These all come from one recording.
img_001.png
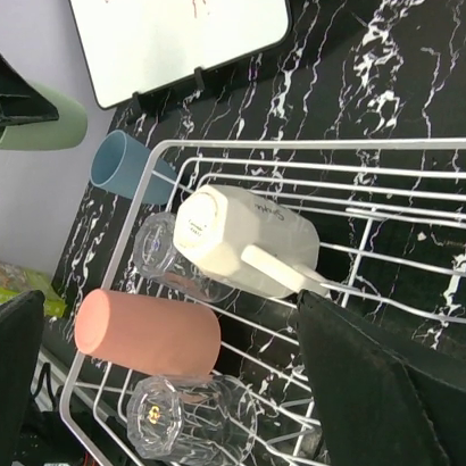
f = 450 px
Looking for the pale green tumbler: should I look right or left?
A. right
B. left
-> B
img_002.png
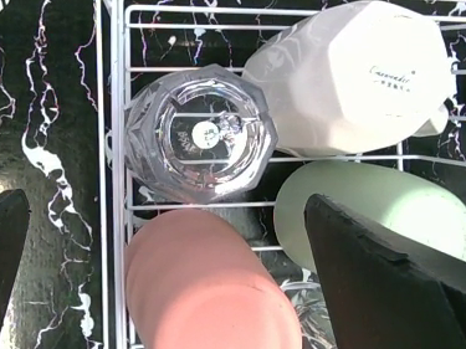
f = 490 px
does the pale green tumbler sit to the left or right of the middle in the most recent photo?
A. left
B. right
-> B
